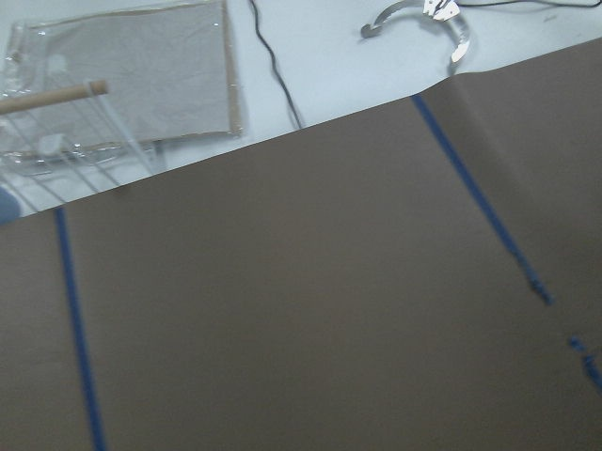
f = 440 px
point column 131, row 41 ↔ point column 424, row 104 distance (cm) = 41.9
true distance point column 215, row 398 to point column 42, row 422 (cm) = 15.5
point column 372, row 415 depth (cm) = 35.8
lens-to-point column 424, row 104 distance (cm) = 47.6
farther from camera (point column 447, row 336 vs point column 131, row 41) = point column 131, row 41
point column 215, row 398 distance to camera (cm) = 37.4
